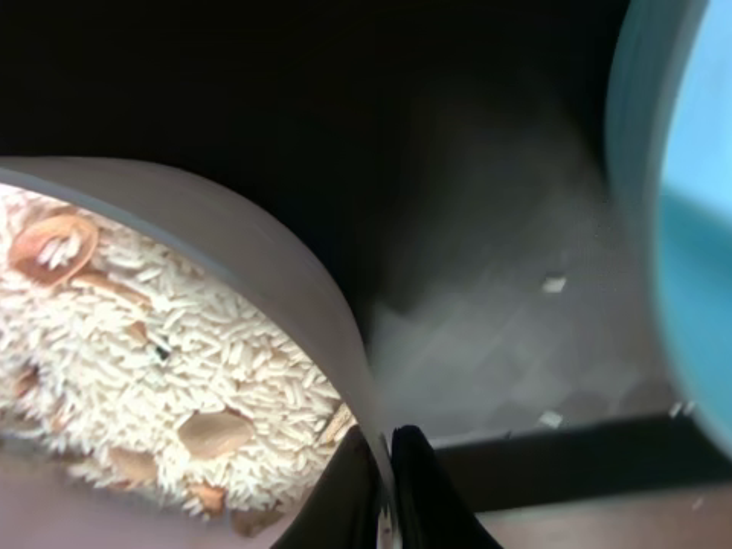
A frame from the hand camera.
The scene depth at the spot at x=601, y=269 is 11 cm.
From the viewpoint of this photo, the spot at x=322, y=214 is 11 cm away.
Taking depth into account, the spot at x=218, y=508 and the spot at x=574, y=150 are 12 cm apart.
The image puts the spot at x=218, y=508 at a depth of 13 cm.
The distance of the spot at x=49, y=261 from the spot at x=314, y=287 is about 6 cm.
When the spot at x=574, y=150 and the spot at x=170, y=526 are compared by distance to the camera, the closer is the spot at x=574, y=150.
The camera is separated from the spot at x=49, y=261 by 11 cm.
